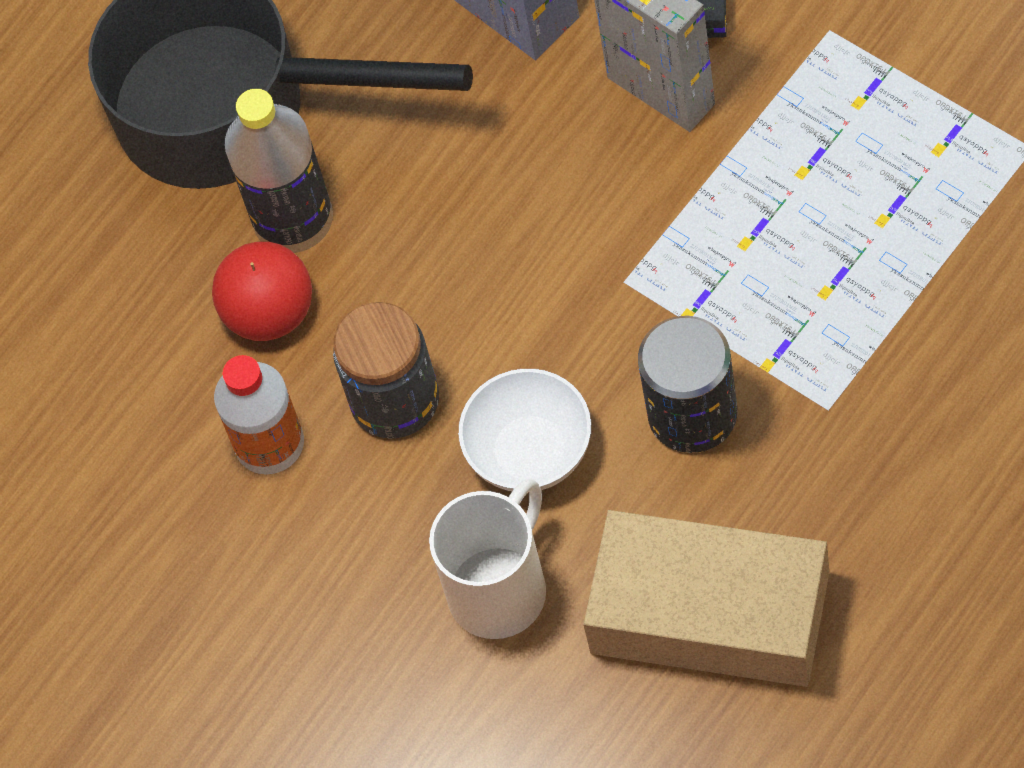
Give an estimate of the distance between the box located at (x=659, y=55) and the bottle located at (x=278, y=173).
1.1 ft
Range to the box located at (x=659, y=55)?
9.9 ft
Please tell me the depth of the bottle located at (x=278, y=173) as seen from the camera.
9.8 ft
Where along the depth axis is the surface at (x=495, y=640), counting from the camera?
9.6 ft
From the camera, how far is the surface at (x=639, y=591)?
9.4 ft
